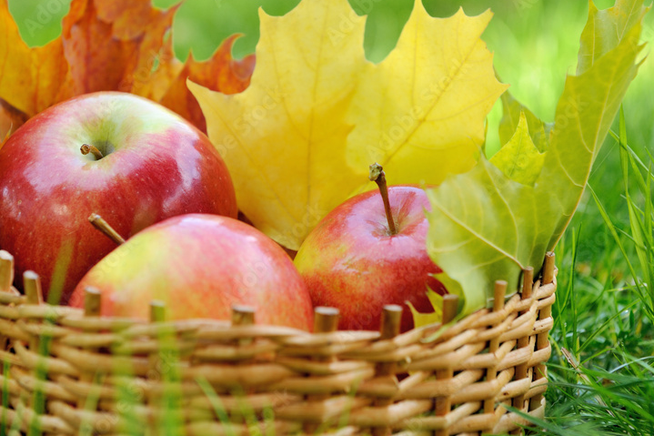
How far is the spot at column 110, row 112 from me, looking through this camera?
Answer: 453mm
Please tell me the depth of the green maple leaf at column 548, row 197 as seen from the camera.
Answer: 404mm
Depth check: is the spot at column 467, row 346 in front of the orange maple leaf at column 67, row 60 from the camera's point of view? Write 1 for yes and 0 for no.
Answer: 1
Estimate the distance between the camera and the yellow maple leaf at column 349, row 110.
Answer: 471mm
What's the camera depth reading for the red apple at column 97, row 179?
Answer: 420mm
Camera distance of the spot at column 337, row 168?
Answer: 476mm
